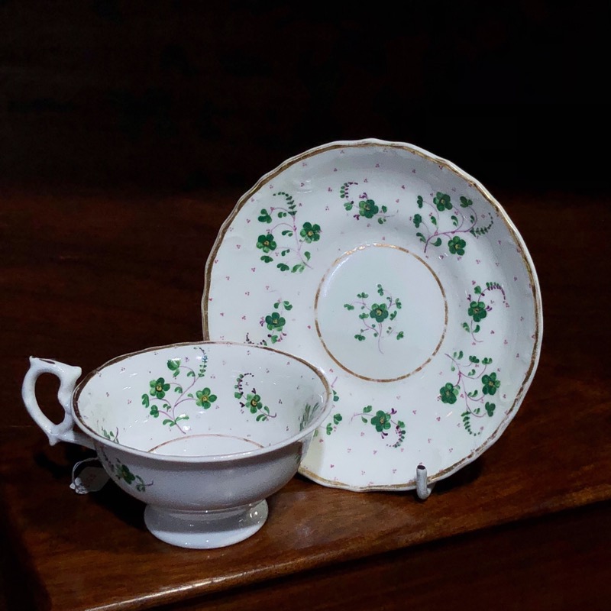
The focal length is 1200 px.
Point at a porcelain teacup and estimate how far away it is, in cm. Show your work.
Position in the image: (192, 431)
Opposite edges: (29, 412), (308, 442)
Size in pixels = √((308 − 29)² + (442 − 412)²) = 281 px
Actual size ≈ 11.3 cm
Distance from the camera = focal length × actual size / size in pixels = 1200 × 11.3 / 281 = 48.3 cm
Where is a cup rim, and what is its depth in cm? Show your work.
Position in the image: (202, 457)
Opposite edges: (73, 411), (330, 402)
Size in pixels = √((330 − 73)² + (411 − 402)²) = 257 px
Actual size ≈ 9.4 cm
Distance from the camera = focal length × actual size / size in pixels = 1200 × 9.4 / 257 = 43.9 cm
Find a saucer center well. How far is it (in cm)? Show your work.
Position in the image: (380, 312)
Opposite edges: (363, 247), (399, 378)
Size in pixels = √((399 − 363)² + (378 − 247)²) = 136 px
Actual size ≈ 5.7 cm
Distance from the camera = focal length × actual size / size in pixels = 1200 × 5.7 / 136 = 50.3 cm
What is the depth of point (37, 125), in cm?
54.4
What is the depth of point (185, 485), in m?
0.437
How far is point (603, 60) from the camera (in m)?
0.601
